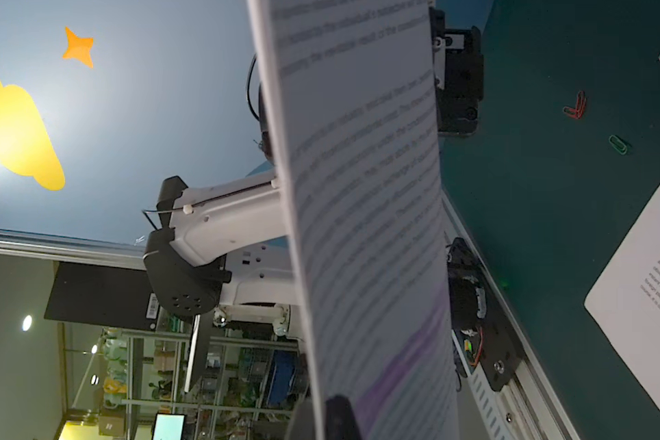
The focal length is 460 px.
Which vertical line of a 3x3 composition grid lies closer to the green paperclip located at [619, 144]: left or right? -> right
To push the green paperclip located at [619, 144] off the farther of the photo's left and right edges, which side of it do I poke, right or left? -> right
